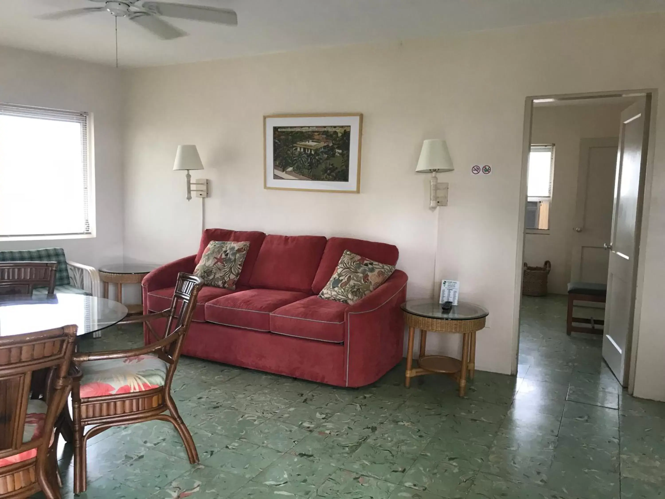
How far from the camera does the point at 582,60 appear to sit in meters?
3.46

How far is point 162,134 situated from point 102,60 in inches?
33.0

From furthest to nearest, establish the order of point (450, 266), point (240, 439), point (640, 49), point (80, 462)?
point (450, 266), point (640, 49), point (240, 439), point (80, 462)

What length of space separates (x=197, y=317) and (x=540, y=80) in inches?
117

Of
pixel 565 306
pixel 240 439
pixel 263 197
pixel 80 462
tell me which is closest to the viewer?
pixel 80 462

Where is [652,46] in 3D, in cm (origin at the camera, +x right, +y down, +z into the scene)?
(202, -128, 329)

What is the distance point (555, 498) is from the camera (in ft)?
7.38

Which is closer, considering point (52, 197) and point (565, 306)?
point (52, 197)

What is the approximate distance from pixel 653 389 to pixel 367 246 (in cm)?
214

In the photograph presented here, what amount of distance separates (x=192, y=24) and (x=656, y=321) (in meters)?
3.74

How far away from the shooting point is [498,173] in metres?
3.76

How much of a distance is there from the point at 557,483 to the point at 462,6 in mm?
2733

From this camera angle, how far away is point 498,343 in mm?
3846

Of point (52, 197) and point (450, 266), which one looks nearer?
point (450, 266)

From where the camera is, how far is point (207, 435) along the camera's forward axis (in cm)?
276

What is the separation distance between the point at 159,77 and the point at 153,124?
1.49 feet

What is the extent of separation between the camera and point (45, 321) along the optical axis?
2.32m

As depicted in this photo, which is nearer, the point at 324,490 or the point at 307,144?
the point at 324,490

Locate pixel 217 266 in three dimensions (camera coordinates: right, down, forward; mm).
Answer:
(-937, 137, 4242)

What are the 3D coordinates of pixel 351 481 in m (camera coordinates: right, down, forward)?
(0.08, 1.05, 2.36)

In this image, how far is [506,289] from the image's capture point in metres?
3.79

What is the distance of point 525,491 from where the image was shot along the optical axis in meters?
2.29

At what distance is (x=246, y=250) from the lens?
4.34 m
